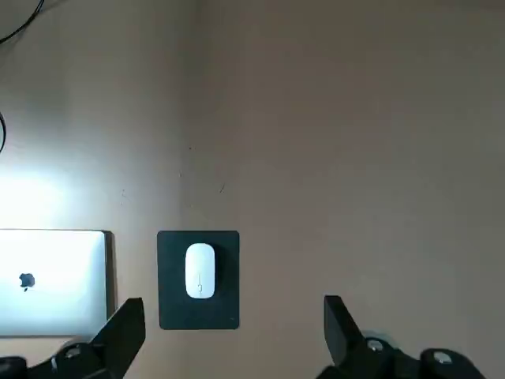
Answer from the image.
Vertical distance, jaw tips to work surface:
44.6 cm
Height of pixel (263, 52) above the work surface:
0.0 cm
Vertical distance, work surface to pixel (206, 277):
2.7 cm
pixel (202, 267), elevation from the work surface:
2.7 cm
